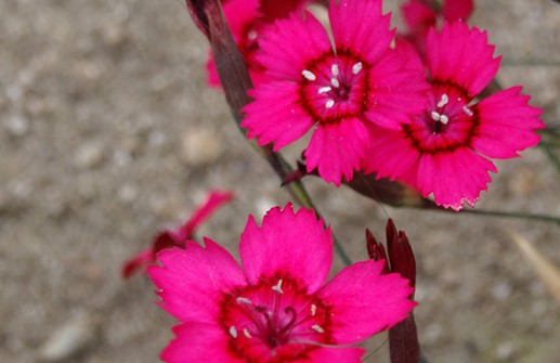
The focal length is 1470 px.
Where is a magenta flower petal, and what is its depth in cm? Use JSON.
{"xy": [190, 279], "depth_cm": 14.0}
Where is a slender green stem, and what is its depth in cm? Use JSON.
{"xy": [341, 251], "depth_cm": 16.7}
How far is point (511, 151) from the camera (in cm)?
14.1
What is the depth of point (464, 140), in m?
0.145
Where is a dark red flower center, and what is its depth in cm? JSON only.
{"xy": [444, 120], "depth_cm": 14.5}
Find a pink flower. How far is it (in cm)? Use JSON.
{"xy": [457, 122], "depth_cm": 14.5}
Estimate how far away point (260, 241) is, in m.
0.143
